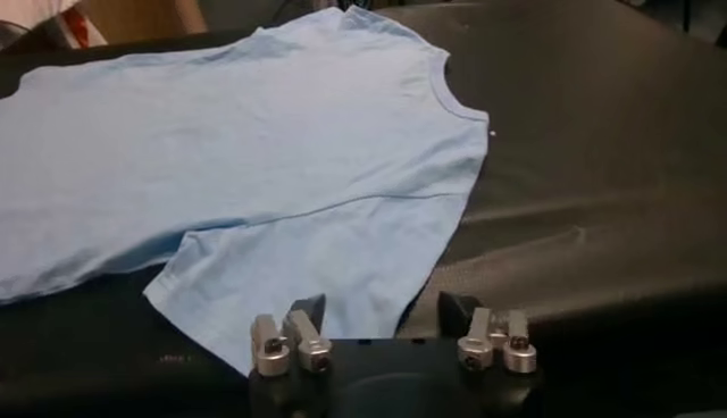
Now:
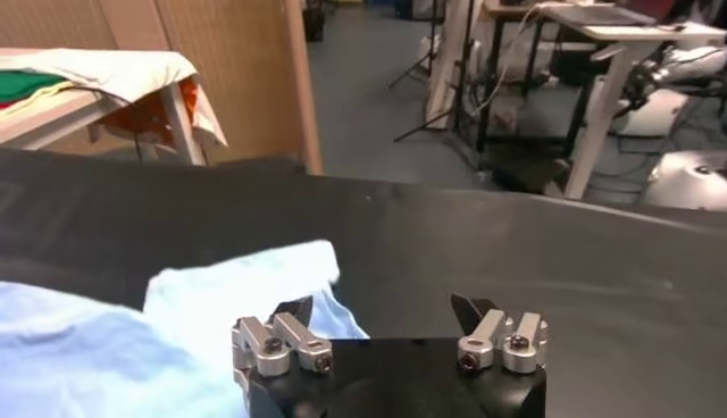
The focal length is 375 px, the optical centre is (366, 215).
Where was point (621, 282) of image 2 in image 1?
[443, 22]
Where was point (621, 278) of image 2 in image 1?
[443, 21]
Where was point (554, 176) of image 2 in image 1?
hidden
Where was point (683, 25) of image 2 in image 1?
out of view
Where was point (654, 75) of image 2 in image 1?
out of view
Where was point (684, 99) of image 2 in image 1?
out of view
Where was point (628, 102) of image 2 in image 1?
out of view
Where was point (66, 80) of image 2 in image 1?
out of view
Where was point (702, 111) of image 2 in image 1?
out of view
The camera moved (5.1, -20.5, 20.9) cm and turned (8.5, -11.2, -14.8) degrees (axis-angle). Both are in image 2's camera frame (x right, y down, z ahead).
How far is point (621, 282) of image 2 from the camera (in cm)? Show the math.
Match in image 1: (443, 22)
Lens distortion: small
With the camera's turn undone = (443, 22) rotated by (-8.5, 11.2, 14.8) degrees = (557, 112)
Parallax in y = 112 − 282 = -170 px
Pixels from centre = 112 − 215 = -103 px
Depth = (focal length × move down − pixels from centre × move ahead) ÷ parallax = (375 × (-20.5) − (-103) × 20.9) ÷ (-170) = (-7687.5 − (-2152.7)) ÷ (-170) = -5534.8 ÷ (-170) = 32.6 cm
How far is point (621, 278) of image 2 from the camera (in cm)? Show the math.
Match in image 1: (443, 21)
Lens distortion: small
With the camera's turn undone = (443, 21) rotated by (-8.5, 11.2, 14.8) degrees = (558, 111)
Parallax in y = 111 − 278 = -167 px
Pixels from centre = 111 − 215 = -104 px
Depth = (focal length × move down − pixels from centre × move ahead) ÷ parallax = (375 × (-20.5) − (-104) × 20.9) ÷ (-167) = (-7687.5 − (-2173.6)) ÷ (-167) = -5513.9 ÷ (-167) = 33.0 cm
